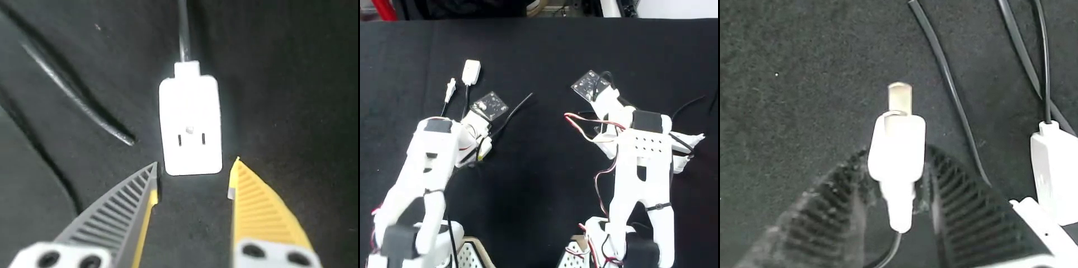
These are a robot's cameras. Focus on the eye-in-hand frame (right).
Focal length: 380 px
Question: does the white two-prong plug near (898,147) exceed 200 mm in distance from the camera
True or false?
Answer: False.

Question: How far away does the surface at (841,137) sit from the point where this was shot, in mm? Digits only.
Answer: 206

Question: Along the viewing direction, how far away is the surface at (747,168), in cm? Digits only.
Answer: 20.5

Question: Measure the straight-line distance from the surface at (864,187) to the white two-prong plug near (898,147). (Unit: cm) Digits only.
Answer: 1.6

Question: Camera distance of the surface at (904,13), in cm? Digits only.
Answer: 18.8

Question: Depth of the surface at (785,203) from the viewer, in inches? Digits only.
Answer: 8.5

